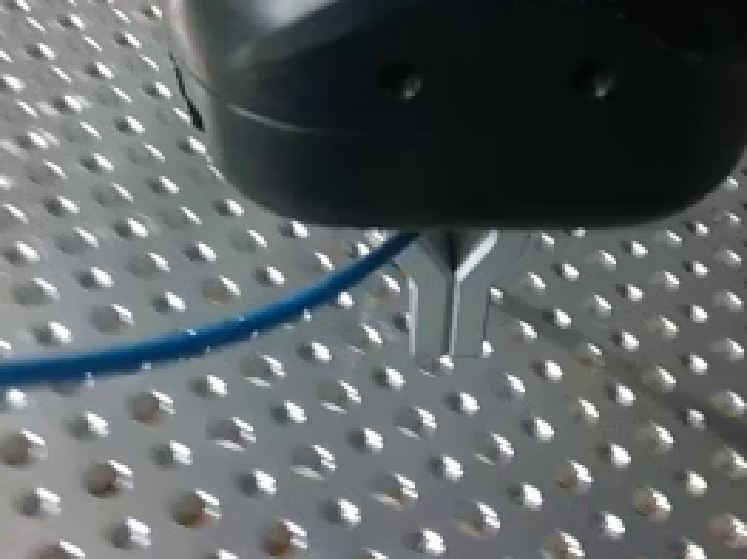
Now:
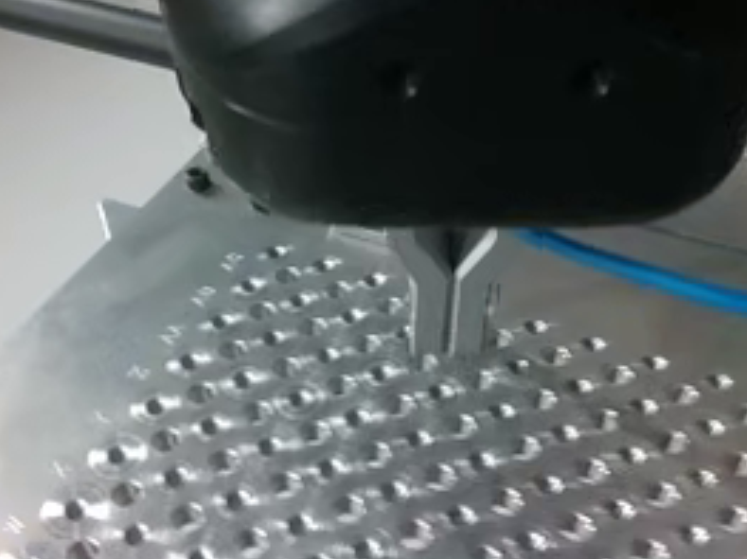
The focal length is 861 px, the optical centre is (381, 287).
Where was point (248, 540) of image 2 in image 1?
out of view
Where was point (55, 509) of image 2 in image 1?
out of view
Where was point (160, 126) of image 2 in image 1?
out of view
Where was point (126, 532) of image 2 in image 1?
out of view
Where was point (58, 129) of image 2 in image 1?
out of view
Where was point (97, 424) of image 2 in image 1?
out of view
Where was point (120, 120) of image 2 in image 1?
out of view
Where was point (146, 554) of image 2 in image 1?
out of view
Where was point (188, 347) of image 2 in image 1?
out of view
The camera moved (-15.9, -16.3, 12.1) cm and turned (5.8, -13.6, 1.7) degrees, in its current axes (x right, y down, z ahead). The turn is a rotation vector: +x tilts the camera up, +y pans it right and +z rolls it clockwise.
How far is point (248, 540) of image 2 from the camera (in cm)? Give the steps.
Match in image 1: out of view, so can't triangulate
Estimated depth ≈ 23.4 cm
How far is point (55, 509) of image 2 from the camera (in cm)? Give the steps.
Match in image 1: out of view, so can't triangulate
Estimated depth ≈ 24.2 cm
